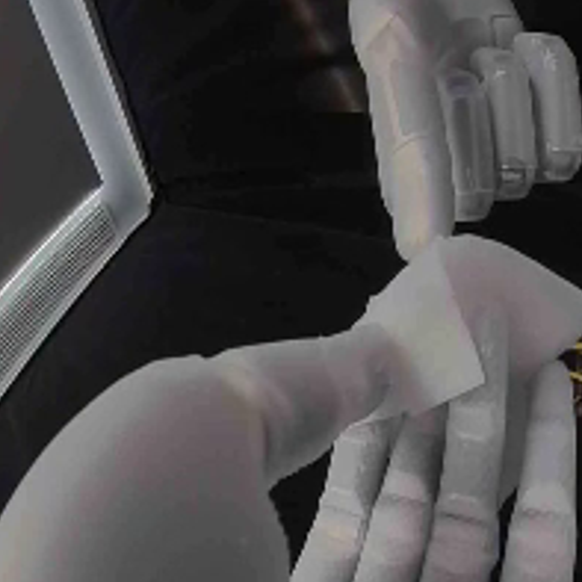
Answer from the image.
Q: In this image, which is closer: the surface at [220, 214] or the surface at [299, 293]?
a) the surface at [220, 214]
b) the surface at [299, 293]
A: b
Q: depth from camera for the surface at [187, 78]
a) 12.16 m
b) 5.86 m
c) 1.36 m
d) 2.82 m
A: c
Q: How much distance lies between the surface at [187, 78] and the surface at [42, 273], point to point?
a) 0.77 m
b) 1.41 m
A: a
